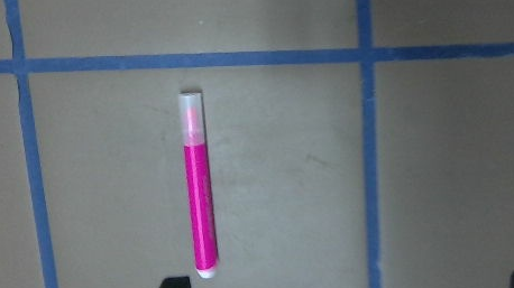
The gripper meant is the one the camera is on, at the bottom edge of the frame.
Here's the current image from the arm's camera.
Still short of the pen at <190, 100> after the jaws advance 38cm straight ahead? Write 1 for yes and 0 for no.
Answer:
0
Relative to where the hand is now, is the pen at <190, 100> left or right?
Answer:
Left
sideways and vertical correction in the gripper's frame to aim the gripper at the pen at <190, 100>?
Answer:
Left 9.1cm, up 3.7cm
